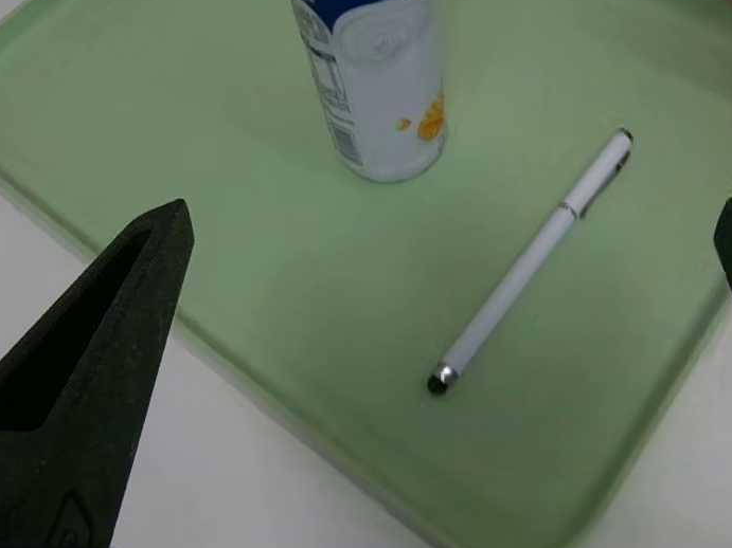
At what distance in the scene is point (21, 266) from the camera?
0.319 metres

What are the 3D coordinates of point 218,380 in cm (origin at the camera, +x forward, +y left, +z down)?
(28.0, 5.9, 4.3)

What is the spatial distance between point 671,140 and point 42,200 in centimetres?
29.1

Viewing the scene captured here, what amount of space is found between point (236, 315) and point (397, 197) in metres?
0.086

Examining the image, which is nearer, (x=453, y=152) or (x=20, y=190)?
(x=453, y=152)

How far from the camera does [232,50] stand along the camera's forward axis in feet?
1.168

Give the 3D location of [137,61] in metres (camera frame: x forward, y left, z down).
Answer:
(0.363, 0.120, -0.112)

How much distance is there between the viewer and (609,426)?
24.6cm

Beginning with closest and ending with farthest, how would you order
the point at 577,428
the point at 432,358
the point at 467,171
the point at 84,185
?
the point at 577,428
the point at 432,358
the point at 467,171
the point at 84,185

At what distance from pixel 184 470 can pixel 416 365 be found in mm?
97

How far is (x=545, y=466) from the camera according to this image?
0.801 feet

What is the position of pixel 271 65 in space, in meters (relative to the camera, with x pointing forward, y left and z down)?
(0.347, 0.047, -0.106)

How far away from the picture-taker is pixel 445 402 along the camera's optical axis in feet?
0.852

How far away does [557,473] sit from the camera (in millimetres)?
242

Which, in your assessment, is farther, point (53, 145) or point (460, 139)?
point (53, 145)

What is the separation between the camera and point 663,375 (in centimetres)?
25.1

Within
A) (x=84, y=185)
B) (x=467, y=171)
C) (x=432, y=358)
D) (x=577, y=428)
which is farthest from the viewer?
(x=84, y=185)

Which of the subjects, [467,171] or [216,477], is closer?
[216,477]

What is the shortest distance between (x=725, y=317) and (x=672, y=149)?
0.079 meters

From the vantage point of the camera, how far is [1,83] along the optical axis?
1.220 feet

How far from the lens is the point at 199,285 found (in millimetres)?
299

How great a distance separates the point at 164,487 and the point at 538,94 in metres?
0.232

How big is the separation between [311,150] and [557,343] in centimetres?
14.2
